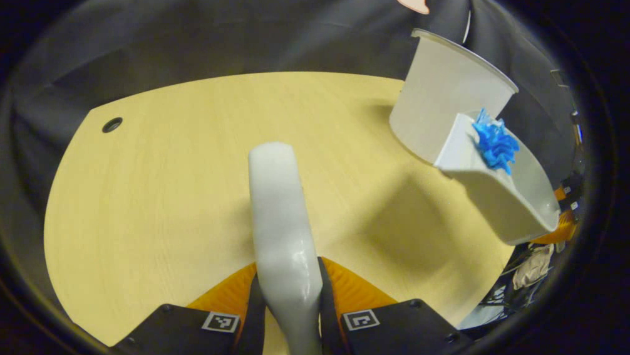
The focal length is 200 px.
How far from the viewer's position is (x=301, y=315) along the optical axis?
9.0 centimetres

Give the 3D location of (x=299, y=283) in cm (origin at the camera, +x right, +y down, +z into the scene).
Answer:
(-0.7, 6.8, 9.8)

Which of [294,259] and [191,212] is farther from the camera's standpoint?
[191,212]

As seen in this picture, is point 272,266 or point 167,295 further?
point 167,295

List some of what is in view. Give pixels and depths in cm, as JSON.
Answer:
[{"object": "pale wood table", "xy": [170, 193], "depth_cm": 23.7}]

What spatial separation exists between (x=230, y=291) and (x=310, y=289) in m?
0.04

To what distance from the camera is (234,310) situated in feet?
0.23

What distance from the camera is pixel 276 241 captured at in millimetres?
111

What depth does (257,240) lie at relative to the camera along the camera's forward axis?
112 mm

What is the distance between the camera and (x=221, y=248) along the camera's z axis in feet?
0.71

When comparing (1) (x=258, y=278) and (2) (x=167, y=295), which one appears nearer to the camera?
(1) (x=258, y=278)

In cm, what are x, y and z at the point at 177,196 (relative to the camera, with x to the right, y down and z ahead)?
(-19.5, 3.3, 23.7)

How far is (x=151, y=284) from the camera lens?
0.15 metres

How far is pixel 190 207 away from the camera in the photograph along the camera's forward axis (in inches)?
9.20

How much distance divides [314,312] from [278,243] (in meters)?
0.05

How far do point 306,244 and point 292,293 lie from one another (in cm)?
3.4

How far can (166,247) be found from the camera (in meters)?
0.20

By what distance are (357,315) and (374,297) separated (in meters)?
0.02
